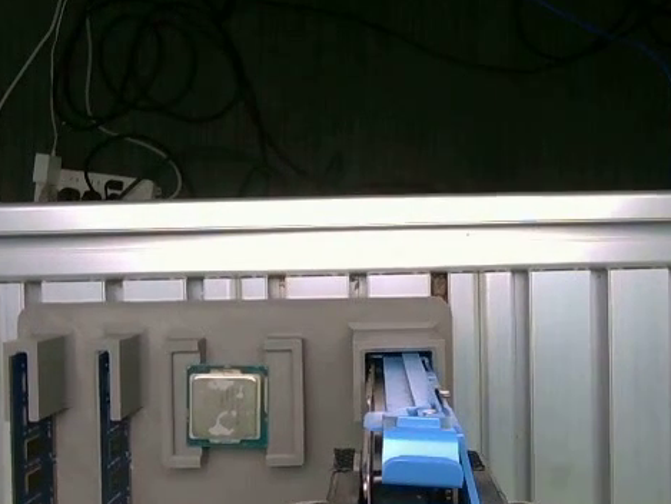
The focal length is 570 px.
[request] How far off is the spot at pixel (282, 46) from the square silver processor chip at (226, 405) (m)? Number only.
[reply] 0.984
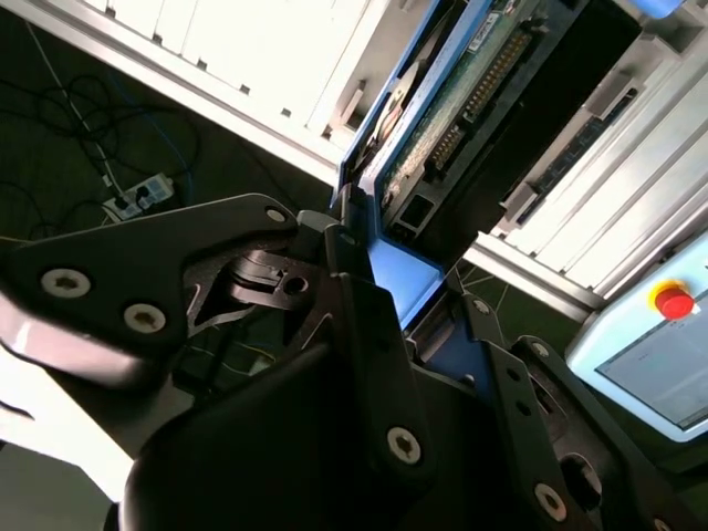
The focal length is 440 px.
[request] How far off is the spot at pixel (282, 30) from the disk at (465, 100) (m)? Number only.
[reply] 0.292
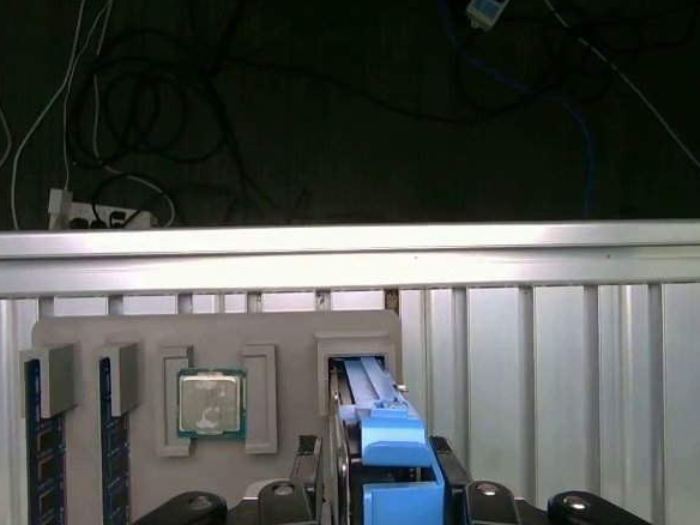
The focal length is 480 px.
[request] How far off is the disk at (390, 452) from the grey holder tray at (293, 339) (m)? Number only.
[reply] 0.151
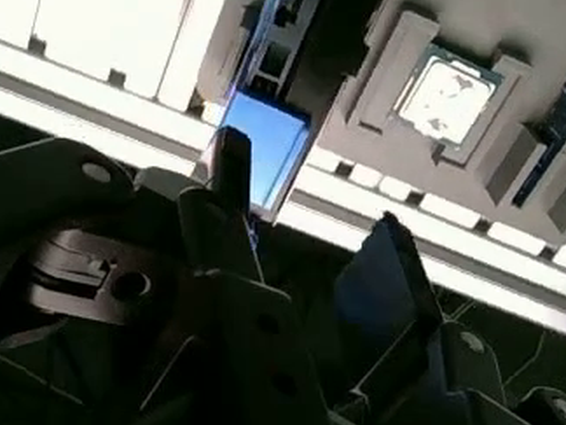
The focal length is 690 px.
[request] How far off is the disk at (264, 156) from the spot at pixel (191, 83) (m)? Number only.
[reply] 0.168
